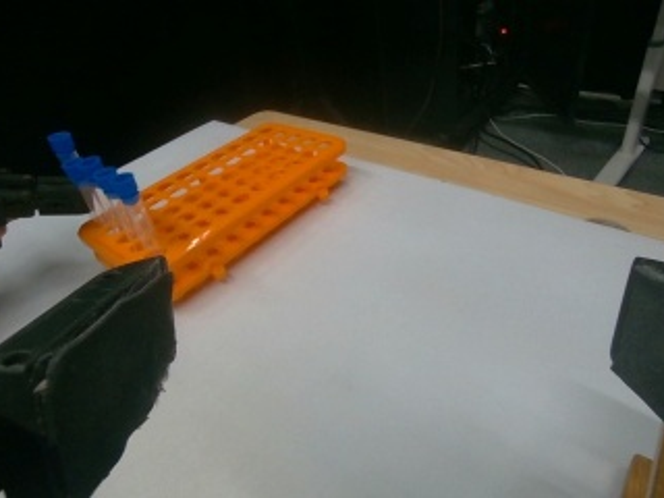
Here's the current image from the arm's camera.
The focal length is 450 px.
Q1. whether the spot at pixel (256, 88) is farther from the viewer than the spot at pixel (503, 106)
(A) Yes (B) No
A1. B

Q2. Between the spot at pixel (77, 106) and the spot at pixel (517, 279), what's closest to the camera?
(A) the spot at pixel (517, 279) (B) the spot at pixel (77, 106)
A2. A

Q3. I'd like to know how much farther the spot at pixel (328, 63) is than the spot at pixel (220, 156) from where the camera is.
(A) 205 centimetres (B) 70 centimetres (C) 120 centimetres
A3. C

Q4. Depth to the spot at pixel (654, 113), please.
(A) 88 centimetres (B) 172 centimetres
A4. B

Q5. Distance between the spot at pixel (220, 156) and the spot at pixel (77, 106) please
(A) 36 centimetres (B) 79 centimetres (C) 172 centimetres (D) 373 centimetres
A5. B

Q6. Quick check: how far is the spot at pixel (256, 88) from the spot at pixel (503, 106)?
(A) 158 centimetres (B) 112 centimetres (C) 222 centimetres
A6. B

